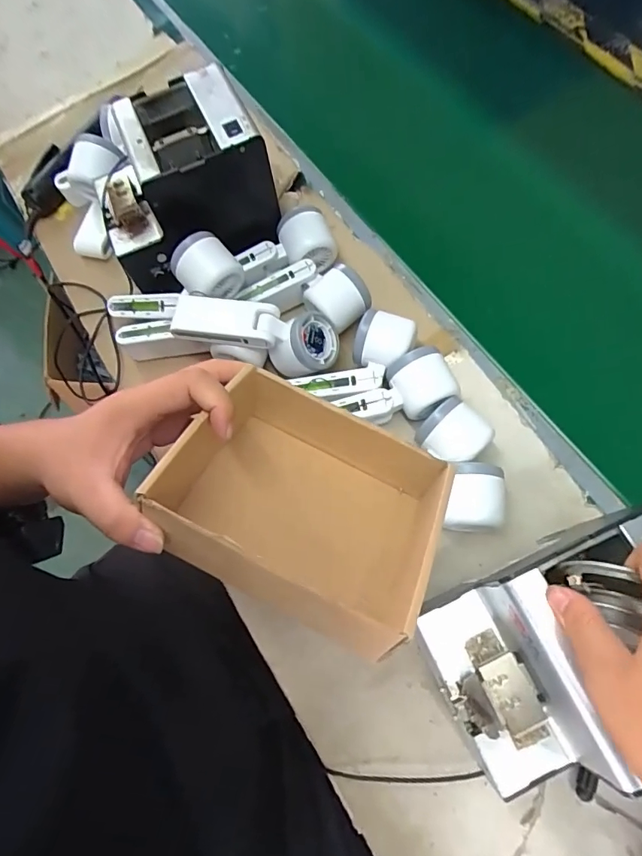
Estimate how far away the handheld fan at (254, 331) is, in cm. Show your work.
Endpoints: (170, 323), (338, 352)
Real size ≈ 16.9 cm
Apparent size = sqrt((338 - 170)^2 + (352 - 323)^2) = 170 px
Focal length ≈ 470 px
Depth = focal length * real size / apparent size = 470 * 16.9 / 170 = 46.7 cm
